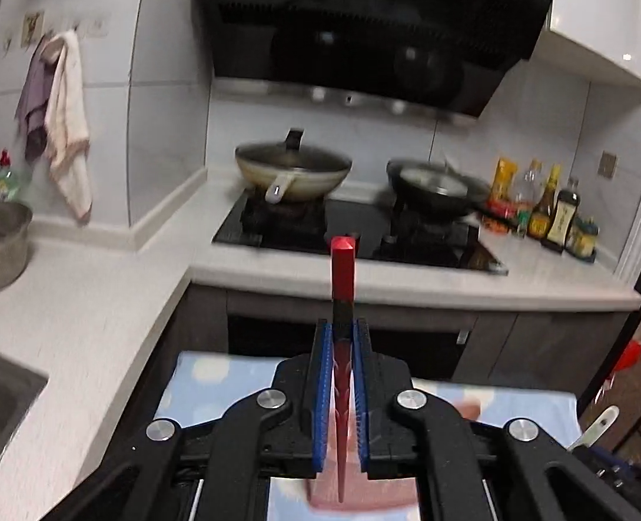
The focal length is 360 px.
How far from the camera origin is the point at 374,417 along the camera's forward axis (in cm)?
7.7

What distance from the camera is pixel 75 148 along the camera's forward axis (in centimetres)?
58.0

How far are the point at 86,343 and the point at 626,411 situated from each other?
233.5cm

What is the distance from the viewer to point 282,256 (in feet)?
2.661

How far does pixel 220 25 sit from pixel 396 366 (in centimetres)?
105.3

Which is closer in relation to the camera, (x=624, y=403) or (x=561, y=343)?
(x=561, y=343)

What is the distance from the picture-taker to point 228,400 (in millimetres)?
497

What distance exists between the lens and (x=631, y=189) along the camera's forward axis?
874 millimetres

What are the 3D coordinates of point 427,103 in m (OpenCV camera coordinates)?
(0.341, -0.501, 1.047)

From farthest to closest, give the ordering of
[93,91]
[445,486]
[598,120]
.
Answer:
[598,120]
[93,91]
[445,486]

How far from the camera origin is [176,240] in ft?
2.628

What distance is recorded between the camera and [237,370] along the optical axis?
547 mm

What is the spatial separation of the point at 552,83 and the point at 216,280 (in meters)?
1.360

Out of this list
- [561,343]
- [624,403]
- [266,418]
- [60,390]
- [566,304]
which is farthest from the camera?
[624,403]

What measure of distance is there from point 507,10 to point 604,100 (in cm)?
70.9

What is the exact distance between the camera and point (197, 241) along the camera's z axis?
81.7cm

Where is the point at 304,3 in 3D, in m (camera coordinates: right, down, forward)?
(-0.049, -0.612, 0.711)

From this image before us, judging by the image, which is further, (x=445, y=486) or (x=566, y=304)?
(x=566, y=304)

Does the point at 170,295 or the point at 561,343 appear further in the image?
the point at 561,343

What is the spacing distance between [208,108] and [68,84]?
639 mm

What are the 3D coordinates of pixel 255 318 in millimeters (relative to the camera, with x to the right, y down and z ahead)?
(-148, 131, 806)

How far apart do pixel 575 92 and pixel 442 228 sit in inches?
34.54

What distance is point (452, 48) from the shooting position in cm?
85.5
